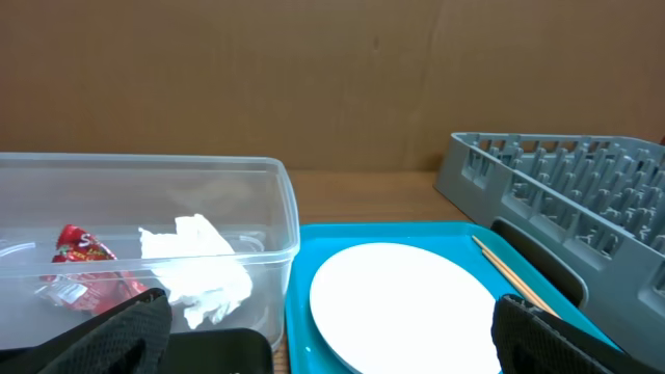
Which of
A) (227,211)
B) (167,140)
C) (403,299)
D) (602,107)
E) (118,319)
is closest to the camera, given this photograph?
(118,319)

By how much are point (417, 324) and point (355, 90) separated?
0.41 metres

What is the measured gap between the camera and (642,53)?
2.217 feet

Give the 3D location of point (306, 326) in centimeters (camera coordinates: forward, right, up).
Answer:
(31.3, -2.6, -12.8)

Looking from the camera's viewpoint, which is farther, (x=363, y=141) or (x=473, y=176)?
(x=363, y=141)

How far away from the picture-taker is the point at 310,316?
322mm

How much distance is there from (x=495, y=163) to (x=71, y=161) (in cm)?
53.0

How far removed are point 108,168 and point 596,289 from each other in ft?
1.77

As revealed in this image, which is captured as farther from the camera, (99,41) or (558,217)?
(99,41)

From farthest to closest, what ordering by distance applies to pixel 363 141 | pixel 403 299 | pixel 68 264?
pixel 363 141, pixel 403 299, pixel 68 264

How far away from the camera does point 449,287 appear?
1.210ft

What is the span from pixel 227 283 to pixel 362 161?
1.473ft

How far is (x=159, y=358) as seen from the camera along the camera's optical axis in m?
0.09

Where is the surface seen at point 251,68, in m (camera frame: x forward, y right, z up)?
(0.543, -0.132, 0.194)

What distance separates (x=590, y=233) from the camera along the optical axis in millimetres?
372

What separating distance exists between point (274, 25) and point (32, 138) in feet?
1.40

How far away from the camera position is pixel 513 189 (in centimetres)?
47.4

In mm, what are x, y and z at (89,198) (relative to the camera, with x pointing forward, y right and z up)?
(364, -266, -11)

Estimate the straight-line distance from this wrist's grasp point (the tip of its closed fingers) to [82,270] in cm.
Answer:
19.4

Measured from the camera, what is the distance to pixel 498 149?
648 millimetres

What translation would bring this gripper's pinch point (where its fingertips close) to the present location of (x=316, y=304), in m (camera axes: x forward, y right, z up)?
(0.219, -0.015, -0.075)

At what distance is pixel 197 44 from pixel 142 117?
0.15 metres

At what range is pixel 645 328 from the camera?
31.7 cm

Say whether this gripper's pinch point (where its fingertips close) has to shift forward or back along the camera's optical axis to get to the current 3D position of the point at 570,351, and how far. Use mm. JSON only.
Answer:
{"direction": "back", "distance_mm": 30}

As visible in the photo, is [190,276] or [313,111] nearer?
[190,276]

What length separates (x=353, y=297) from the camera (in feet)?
1.13

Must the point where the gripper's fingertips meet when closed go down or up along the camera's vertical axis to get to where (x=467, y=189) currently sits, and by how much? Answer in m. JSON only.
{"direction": "up", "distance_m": 0.032}
